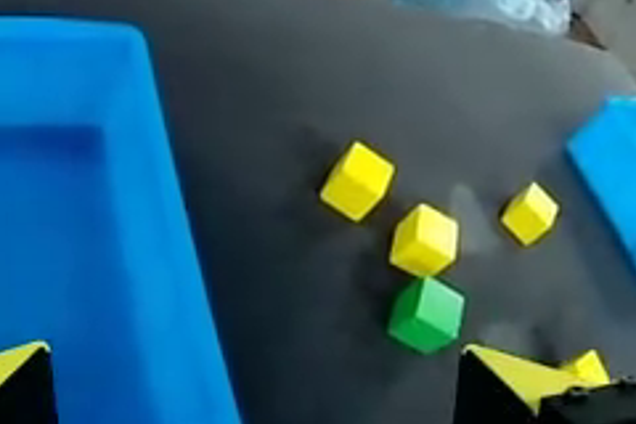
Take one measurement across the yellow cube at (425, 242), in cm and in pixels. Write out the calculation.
Actual size ~ 3.9 cm
Endpoints: (411, 271), (440, 214)
Size in pixels = sqrt((440 - 411)**2 + (271 - 214)**2) = 64 px
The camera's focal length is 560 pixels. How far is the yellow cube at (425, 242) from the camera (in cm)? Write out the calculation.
Depth = focal length * actual size / size in pixels = 560 * 3.9 / 64 = 34.1 cm
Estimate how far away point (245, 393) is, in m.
0.250
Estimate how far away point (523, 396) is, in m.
0.078
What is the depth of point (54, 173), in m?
0.278
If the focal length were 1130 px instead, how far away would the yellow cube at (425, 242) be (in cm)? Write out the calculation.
Depth = focal length * actual size / size in pixels = 1130 * 3.9 / 64 = 68.9 cm
